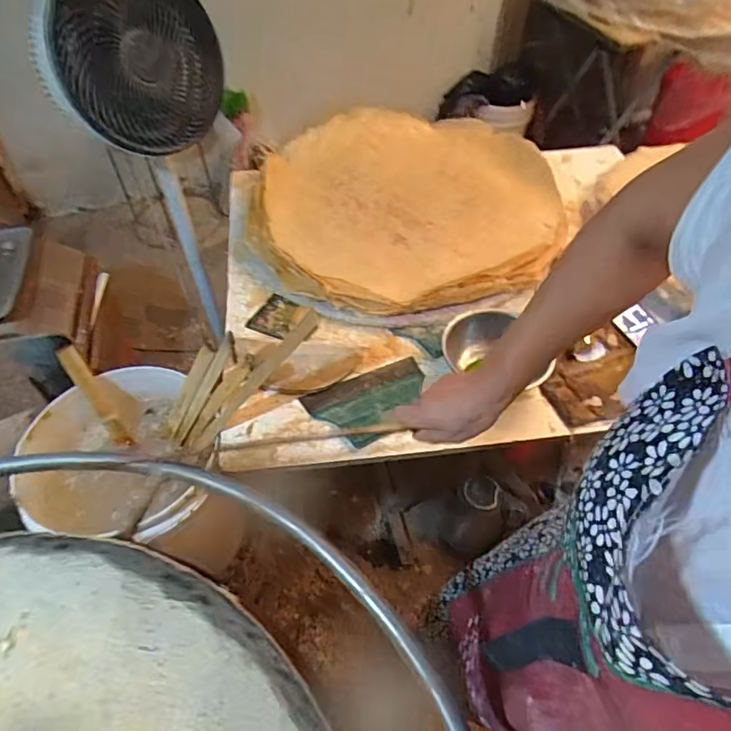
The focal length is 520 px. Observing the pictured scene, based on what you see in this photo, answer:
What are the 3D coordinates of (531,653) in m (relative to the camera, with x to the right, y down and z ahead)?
(0.146, 0.254, 0.459)

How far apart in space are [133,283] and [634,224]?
193.1 centimetres

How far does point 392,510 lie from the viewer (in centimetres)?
135.1

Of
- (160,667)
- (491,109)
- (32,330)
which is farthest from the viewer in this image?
(491,109)

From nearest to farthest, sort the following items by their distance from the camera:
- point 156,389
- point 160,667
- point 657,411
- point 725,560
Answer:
point 725,560 < point 657,411 < point 160,667 < point 156,389

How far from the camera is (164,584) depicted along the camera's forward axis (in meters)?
0.45

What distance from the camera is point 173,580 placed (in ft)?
1.48

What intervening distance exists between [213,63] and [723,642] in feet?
3.75

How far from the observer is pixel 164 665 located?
16.09 inches

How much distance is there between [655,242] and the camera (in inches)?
16.11

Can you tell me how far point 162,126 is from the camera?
910 mm

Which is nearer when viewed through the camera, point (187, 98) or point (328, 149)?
point (187, 98)

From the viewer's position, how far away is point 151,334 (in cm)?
179.9

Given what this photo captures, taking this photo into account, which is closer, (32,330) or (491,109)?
(32,330)

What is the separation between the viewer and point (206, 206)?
2259 millimetres

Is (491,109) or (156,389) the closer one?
(156,389)

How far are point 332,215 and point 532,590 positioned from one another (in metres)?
0.77

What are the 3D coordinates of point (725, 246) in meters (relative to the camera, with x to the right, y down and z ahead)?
(0.181, -0.060, 0.261)

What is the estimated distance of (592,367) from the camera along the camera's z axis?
2.720 ft

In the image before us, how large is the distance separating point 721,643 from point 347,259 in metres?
0.79

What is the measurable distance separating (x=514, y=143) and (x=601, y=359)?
553 millimetres

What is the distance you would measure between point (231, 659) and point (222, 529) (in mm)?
543

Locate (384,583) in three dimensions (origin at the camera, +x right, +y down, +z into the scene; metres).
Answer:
(0.045, 0.531, 1.265)
